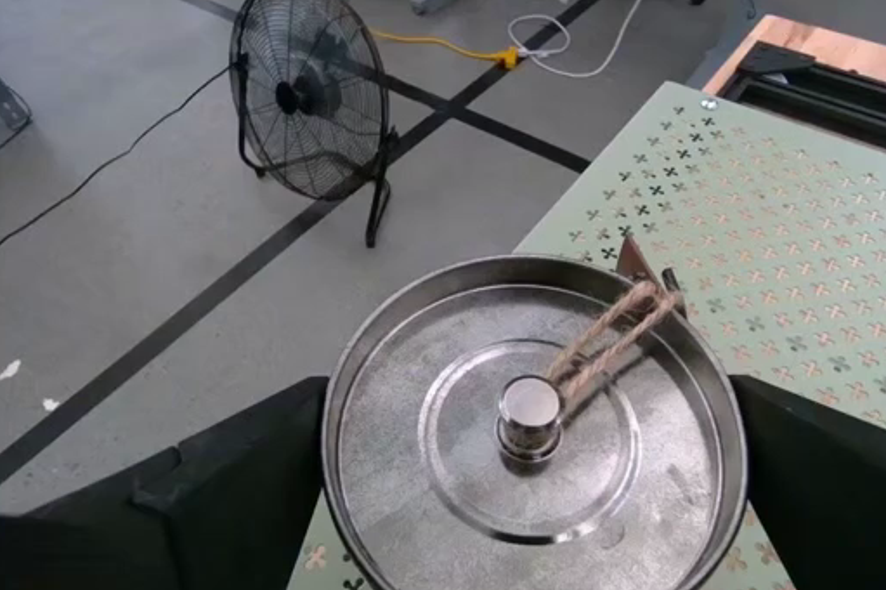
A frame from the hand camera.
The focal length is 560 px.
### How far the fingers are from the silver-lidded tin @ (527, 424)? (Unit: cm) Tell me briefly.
The silver-lidded tin @ (527, 424) sits 1.4cm from the gripper's fingertips.

